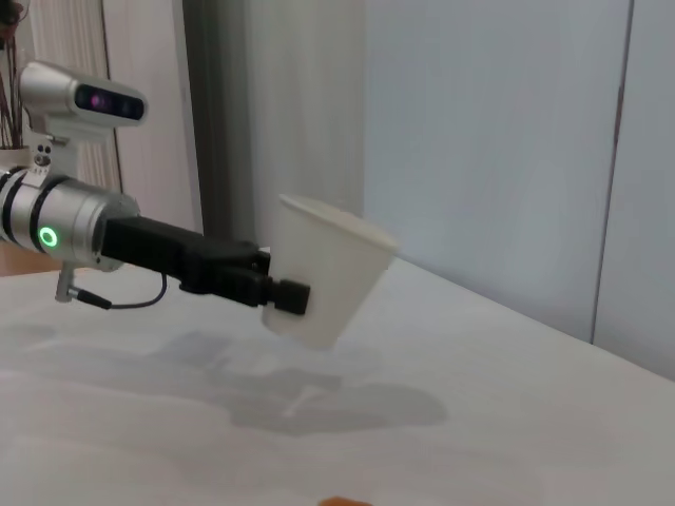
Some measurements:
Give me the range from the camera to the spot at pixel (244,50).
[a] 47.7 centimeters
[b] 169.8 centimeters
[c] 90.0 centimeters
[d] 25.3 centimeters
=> b
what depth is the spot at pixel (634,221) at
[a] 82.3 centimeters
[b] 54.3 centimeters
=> b
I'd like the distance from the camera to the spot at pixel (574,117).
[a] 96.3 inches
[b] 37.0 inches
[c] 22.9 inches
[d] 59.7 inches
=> c
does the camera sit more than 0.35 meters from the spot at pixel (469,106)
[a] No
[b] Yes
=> b
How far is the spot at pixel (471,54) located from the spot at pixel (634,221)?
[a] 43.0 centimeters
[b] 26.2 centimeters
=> b
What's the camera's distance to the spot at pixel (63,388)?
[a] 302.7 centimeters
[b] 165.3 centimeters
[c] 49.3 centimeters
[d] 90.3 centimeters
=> c
